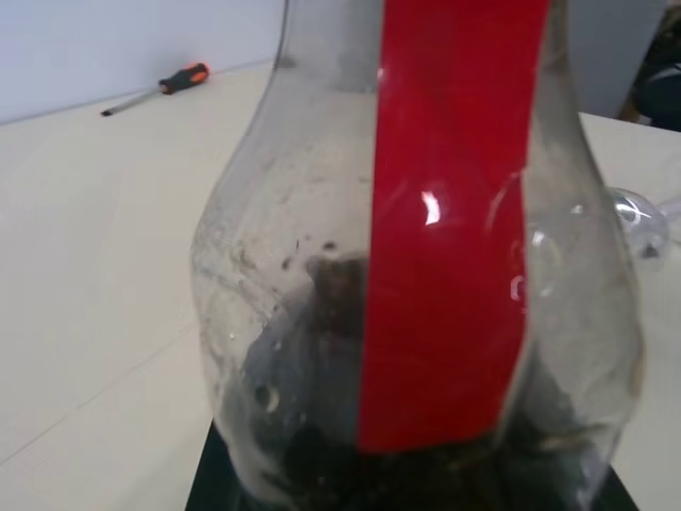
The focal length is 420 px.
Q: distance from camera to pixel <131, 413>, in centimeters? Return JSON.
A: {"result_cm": 21.3}
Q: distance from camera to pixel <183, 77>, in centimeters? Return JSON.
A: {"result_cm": 66.6}
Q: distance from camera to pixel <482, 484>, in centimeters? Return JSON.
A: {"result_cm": 7.3}
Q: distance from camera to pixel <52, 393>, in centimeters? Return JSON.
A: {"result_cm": 22.1}
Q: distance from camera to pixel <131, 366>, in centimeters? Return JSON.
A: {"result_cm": 23.6}
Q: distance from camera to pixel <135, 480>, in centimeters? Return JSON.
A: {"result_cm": 18.8}
